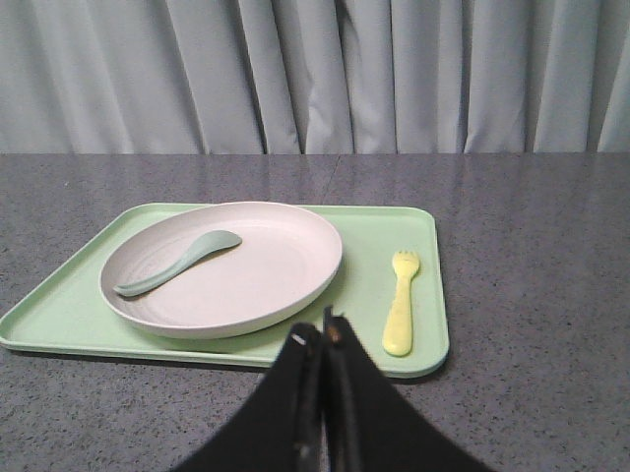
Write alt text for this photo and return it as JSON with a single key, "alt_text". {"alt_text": "A pale green tray on a dark speckled surface, holding a pale pink plate with a grey-green utensil on it and a yellow fork beside it."}
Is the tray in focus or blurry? Mostly in focus
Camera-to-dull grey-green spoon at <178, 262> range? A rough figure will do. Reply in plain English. From the viewpoint of this photo, the dull grey-green spoon at <178, 262> is 489 millimetres away.
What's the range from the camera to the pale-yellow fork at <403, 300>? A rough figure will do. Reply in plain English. The camera is separated from the pale-yellow fork at <403, 300> by 419 millimetres.
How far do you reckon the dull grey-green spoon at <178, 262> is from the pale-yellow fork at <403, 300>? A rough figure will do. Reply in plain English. A straight line from the dull grey-green spoon at <178, 262> to the pale-yellow fork at <403, 300> would be 226 millimetres long.
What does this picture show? A light green tray sits on a dark speckled surface in front of a pale curtain-like backdrop, with a pinkish plate, a grey-green utensil and a yellow fork on it, and a dark gripper tip showing at the bottom.
